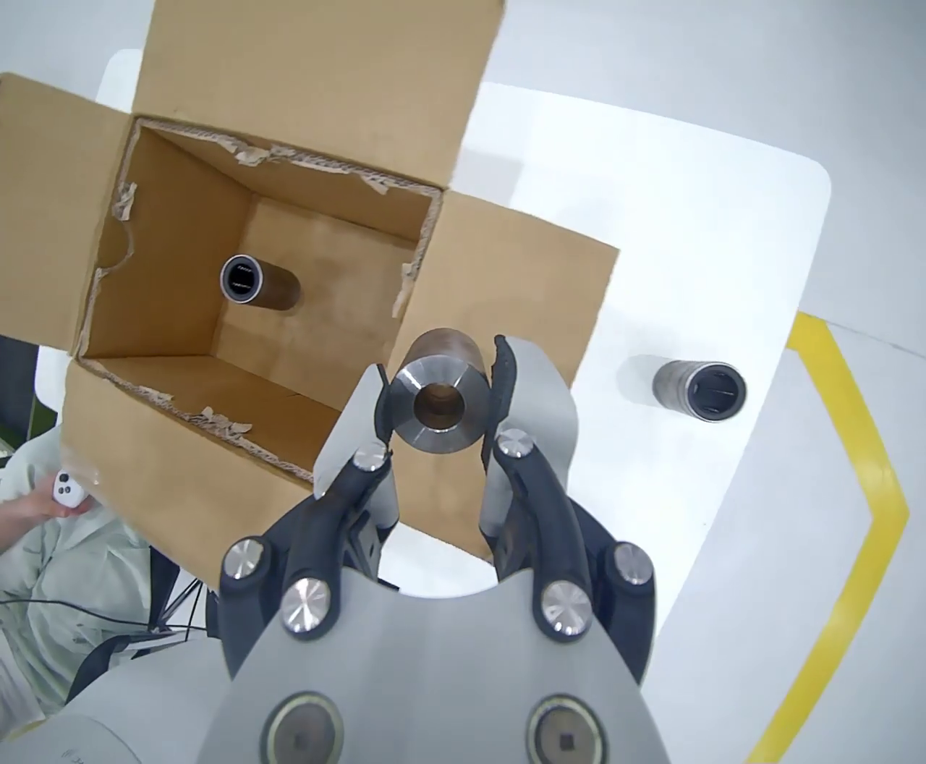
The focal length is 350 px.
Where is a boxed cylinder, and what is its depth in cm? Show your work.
Position in the image: (256, 281)
Endpoints: (253, 306), (267, 263)
Apparent size = √((267 - 253)² + (306 - 263)²) = 45 px
Real size ≈ 4.8 cm
Depth = focal length · real size / apparent size = 350 · 4.8 / 45 = 37.3 cm
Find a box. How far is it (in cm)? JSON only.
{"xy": [303, 95], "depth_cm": 23.4}
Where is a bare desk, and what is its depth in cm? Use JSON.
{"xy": [686, 239], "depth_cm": 34.0}
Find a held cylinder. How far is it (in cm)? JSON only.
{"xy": [438, 396], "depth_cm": 12.7}
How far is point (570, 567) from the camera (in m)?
0.06
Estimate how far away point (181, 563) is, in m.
0.28
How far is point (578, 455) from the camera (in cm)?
37.3
